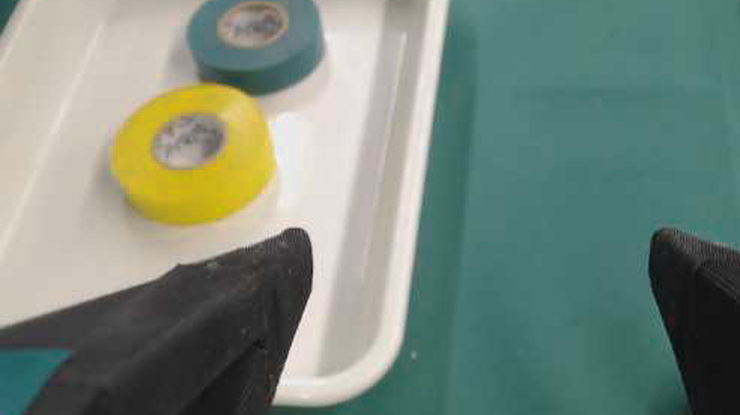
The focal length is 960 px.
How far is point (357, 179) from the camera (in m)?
0.476
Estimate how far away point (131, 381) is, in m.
0.095
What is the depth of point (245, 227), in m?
0.460
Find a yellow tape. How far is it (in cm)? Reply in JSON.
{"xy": [191, 157], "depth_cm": 46.5}
